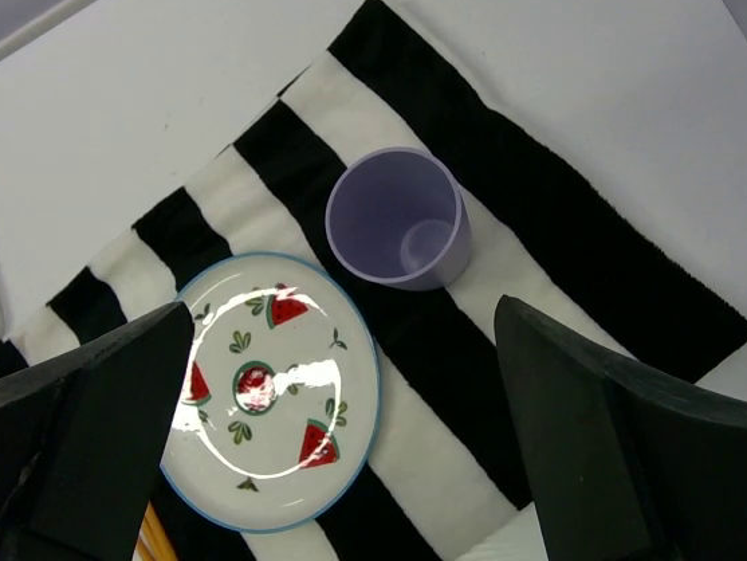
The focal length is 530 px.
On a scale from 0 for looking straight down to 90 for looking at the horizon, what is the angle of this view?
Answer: About 21 deg.
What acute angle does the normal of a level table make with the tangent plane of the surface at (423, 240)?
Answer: About 78 deg.
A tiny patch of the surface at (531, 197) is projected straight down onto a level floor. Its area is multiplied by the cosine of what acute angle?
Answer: About 12 deg.
